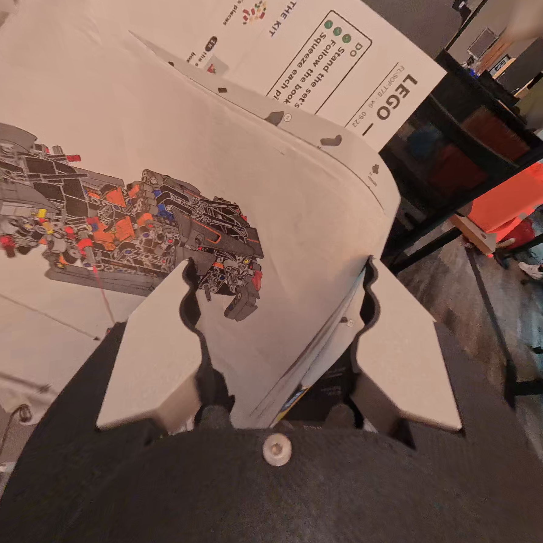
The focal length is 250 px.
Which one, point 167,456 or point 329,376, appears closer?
point 167,456

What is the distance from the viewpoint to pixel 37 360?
0.439 ft

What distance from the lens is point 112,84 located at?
139mm

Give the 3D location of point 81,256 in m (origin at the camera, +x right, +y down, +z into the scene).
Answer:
(-0.100, -0.007, 0.134)

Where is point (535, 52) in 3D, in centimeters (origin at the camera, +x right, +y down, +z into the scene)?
(282.8, -232.6, 260.2)

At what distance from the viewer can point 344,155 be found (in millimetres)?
134

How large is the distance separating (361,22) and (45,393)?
267 millimetres

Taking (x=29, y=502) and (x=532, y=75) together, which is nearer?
(x=29, y=502)

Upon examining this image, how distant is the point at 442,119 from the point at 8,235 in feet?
2.82

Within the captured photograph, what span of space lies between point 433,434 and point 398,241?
1106mm

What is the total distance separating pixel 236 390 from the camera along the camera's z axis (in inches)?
5.36

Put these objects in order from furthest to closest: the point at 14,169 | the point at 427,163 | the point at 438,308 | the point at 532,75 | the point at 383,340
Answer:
1. the point at 532,75
2. the point at 438,308
3. the point at 427,163
4. the point at 14,169
5. the point at 383,340

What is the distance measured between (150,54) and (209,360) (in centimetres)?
17.1

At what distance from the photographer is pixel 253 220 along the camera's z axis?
13.5 cm

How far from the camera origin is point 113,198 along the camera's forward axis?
13.7cm

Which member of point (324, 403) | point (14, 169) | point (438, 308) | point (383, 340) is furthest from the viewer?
point (438, 308)

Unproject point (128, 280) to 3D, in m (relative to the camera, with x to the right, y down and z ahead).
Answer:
(-0.078, 0.006, 0.138)

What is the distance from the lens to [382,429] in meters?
0.06

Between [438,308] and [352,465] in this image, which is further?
[438,308]

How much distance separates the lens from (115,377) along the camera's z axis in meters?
0.07

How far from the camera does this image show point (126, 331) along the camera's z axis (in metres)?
0.08

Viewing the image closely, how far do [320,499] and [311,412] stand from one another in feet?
0.78

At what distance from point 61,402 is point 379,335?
9.1cm
